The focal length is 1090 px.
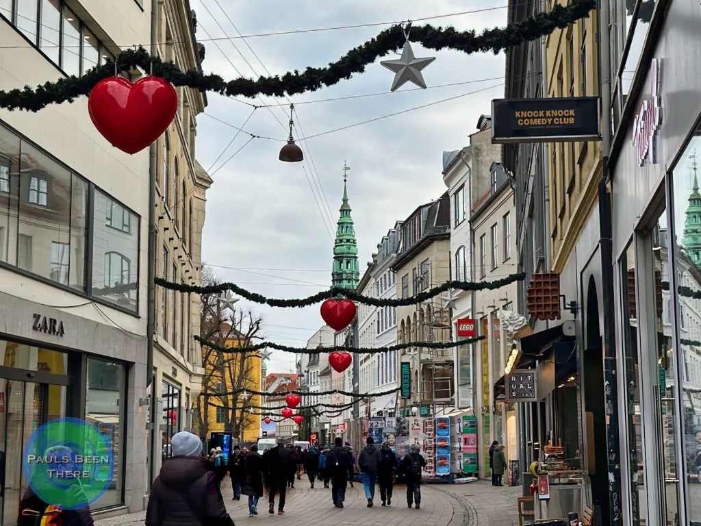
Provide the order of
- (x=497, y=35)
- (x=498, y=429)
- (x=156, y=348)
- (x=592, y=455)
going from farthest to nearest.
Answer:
1. (x=498, y=429)
2. (x=156, y=348)
3. (x=592, y=455)
4. (x=497, y=35)

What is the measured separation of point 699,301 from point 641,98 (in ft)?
11.1

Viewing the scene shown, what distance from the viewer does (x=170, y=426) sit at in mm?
34219

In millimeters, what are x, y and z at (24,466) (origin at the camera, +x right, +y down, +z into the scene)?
(-5324, 3331, 17797)

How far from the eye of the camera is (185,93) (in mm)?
37844

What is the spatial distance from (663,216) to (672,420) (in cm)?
165

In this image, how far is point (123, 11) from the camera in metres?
23.5

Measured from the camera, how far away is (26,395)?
58.8ft

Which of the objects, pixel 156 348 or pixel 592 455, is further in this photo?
pixel 156 348

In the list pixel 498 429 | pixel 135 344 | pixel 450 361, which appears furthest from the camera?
pixel 450 361

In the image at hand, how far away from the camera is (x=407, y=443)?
140ft

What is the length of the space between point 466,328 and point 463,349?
23.8 ft

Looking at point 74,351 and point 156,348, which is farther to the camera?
point 156,348

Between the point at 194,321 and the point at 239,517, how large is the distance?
19881mm

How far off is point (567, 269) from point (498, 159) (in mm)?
30555

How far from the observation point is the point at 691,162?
7016mm

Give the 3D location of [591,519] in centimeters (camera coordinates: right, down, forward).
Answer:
(283, 301, 1278)

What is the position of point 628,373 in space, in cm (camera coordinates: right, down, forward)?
(305, 121, 1191)

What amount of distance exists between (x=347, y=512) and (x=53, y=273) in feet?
29.0

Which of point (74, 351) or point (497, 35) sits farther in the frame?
point (74, 351)

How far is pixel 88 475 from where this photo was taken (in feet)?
70.1

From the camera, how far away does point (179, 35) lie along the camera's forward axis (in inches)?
1356

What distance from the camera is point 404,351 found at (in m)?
66.6
